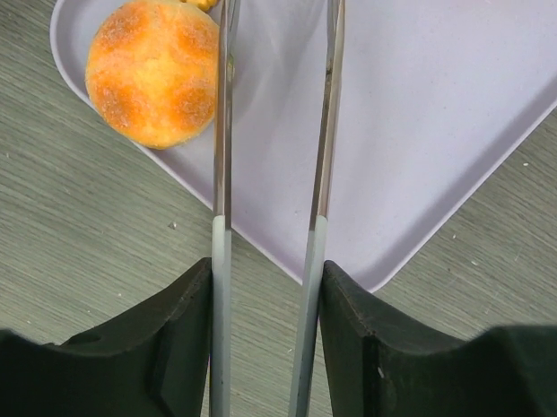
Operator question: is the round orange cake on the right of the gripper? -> no
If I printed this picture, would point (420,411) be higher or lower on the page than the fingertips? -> lower
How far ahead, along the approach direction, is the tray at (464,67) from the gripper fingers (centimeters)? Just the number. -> 11.6
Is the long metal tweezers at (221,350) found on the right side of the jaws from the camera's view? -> no
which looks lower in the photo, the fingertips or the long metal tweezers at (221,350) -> the long metal tweezers at (221,350)
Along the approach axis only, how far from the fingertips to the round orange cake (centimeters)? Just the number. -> 7.8
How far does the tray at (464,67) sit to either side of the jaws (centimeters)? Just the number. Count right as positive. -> 10.7
